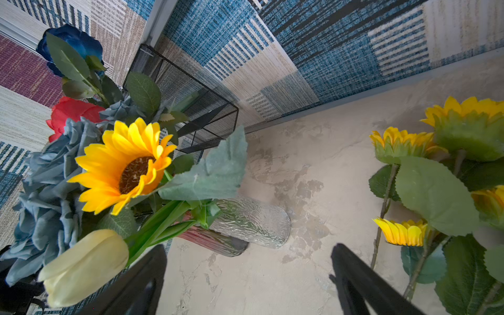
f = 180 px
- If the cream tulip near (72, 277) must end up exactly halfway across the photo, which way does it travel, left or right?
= right
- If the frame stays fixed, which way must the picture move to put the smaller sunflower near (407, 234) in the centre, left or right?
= left
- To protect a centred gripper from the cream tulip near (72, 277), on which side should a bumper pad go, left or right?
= left
